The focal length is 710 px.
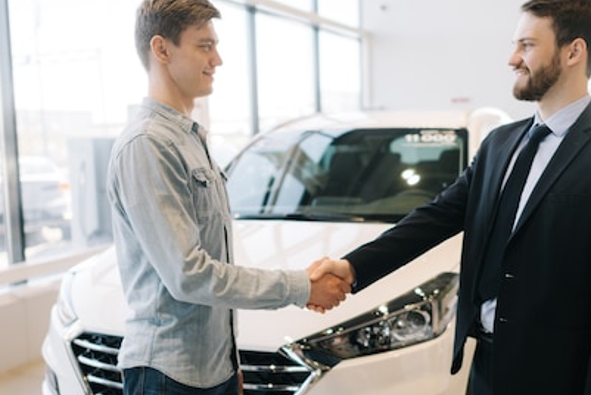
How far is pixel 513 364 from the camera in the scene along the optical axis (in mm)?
1452

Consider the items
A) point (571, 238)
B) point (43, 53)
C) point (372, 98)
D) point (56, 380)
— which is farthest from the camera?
point (372, 98)

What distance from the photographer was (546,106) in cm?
155

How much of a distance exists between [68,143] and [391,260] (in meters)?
4.14

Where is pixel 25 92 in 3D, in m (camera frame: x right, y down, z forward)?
(-1.93, -0.75, 5.15)

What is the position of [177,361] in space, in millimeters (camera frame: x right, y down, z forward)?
(-253, 352, 1520)

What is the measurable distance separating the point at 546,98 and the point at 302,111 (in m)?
9.65

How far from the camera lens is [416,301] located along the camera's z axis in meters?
2.14

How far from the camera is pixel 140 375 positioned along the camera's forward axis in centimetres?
154

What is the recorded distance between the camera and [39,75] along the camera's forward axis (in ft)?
17.6

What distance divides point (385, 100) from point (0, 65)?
9.34 meters

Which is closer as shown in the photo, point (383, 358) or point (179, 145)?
point (179, 145)

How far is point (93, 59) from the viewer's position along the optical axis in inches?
241

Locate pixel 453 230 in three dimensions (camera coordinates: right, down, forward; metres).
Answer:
(0.43, 0.09, 1.94)

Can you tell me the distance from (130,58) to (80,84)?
78 centimetres

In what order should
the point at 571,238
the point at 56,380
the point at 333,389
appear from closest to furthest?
1. the point at 571,238
2. the point at 333,389
3. the point at 56,380

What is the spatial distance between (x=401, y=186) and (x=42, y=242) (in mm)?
3149

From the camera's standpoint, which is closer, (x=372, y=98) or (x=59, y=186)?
(x=59, y=186)

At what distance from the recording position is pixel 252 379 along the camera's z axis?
79.3 inches

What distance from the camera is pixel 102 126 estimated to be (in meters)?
6.21

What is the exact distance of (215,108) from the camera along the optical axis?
27.5 feet

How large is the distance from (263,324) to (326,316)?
0.61 feet

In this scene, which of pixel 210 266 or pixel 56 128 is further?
pixel 56 128
